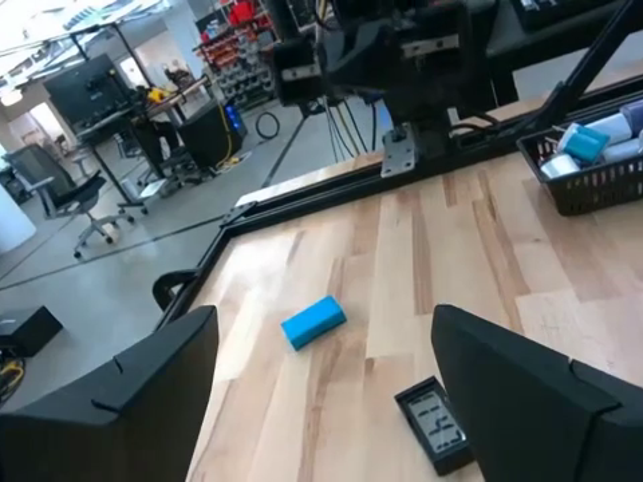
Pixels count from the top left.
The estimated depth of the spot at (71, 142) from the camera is 454.5 centimetres.
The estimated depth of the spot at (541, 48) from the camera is 79.7 centimetres.
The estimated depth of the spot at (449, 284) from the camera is 42.8 centimetres.
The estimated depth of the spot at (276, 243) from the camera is 65.7 centimetres.
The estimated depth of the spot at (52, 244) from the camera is 478.5 centimetres.
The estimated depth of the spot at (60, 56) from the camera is 473.0 centimetres.
